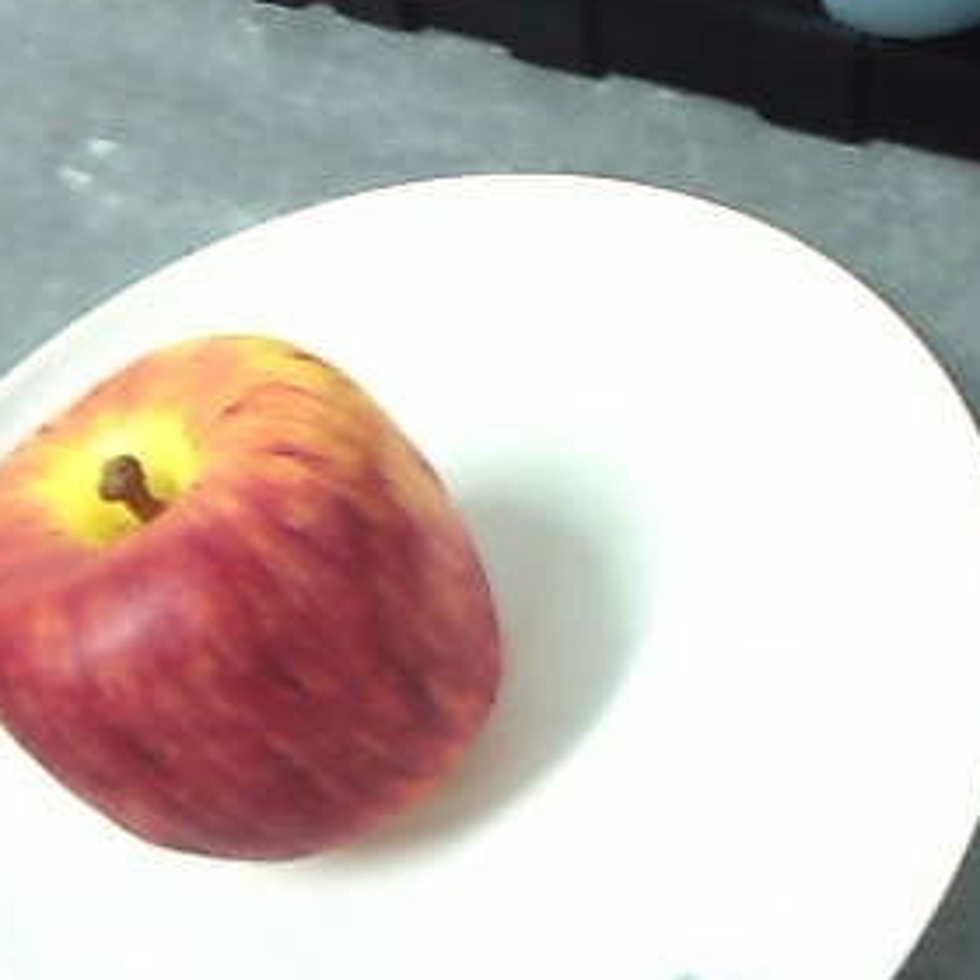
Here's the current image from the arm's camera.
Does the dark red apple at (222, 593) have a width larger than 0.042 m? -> Yes.
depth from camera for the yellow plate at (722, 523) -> It's about 26.9 cm away.
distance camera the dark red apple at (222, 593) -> It's about 20.0 cm away.
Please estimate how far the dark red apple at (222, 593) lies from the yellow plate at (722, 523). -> Approximately 9.5 cm.
